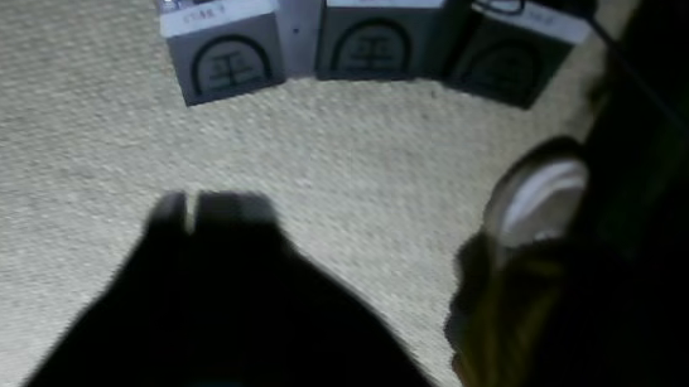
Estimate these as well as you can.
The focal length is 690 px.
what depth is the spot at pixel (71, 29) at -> Its depth is about 59.6 cm.
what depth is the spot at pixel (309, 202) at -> Its depth is about 73.7 cm.
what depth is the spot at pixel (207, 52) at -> Its depth is about 59.6 cm.
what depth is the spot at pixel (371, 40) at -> Its depth is about 63.5 cm.
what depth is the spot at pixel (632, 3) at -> Its depth is about 69.1 cm.
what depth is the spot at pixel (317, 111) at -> Its depth is about 68.9 cm.
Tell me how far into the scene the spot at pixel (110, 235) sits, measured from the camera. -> That's 69.7 cm.
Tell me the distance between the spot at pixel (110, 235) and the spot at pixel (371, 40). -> It comes to 32.2 cm.
